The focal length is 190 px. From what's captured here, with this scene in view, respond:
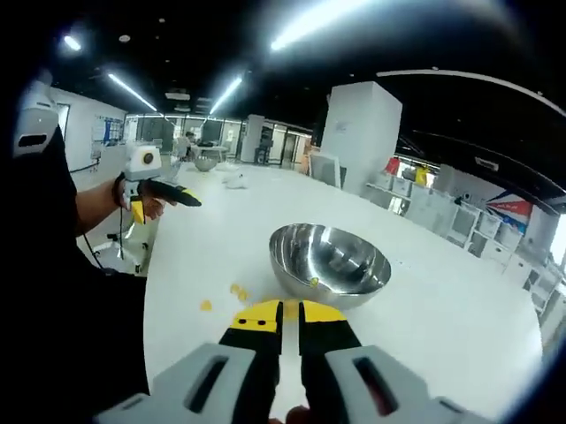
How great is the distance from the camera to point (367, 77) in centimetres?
259.3

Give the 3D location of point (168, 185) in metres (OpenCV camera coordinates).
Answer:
(-0.244, -0.055, 0.305)

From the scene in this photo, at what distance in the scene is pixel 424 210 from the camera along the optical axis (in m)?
1.967

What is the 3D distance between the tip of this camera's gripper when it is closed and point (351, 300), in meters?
0.105

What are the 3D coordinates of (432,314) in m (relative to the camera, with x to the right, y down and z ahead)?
(0.289, 0.210, 0.259)

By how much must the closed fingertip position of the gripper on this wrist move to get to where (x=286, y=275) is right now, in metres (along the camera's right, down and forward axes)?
(-0.019, 0.020, 0.089)

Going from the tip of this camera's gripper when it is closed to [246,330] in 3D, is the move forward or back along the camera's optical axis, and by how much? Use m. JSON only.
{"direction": "back", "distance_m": 0.059}

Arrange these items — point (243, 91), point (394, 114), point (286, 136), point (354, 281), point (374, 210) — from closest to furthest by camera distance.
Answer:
point (354, 281) → point (374, 210) → point (394, 114) → point (243, 91) → point (286, 136)

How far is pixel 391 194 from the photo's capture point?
2.480 m

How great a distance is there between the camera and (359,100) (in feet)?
8.964

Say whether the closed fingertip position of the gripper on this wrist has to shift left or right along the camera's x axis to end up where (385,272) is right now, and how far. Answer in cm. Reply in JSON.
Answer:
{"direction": "right", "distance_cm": 13.5}

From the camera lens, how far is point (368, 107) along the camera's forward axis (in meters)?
2.610

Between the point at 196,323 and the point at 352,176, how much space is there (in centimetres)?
315.9

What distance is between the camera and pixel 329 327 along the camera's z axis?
7.4cm

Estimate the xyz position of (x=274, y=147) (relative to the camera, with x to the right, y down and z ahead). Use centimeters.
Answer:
(-64.3, -231.7, 633.8)

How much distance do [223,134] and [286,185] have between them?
598.9 centimetres

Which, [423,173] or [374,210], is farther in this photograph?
[423,173]

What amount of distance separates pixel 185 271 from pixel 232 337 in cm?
28.0

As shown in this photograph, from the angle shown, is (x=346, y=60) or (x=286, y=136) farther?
(x=286, y=136)

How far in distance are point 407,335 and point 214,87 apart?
19.784ft

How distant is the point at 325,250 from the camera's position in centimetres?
34.3

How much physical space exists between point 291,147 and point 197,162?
5543mm

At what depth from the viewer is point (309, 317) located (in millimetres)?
87

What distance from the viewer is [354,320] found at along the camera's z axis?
254 mm

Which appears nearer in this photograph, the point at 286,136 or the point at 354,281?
the point at 354,281

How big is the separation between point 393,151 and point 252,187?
135.32 inches

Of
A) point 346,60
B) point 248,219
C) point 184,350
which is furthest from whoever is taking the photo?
point 346,60
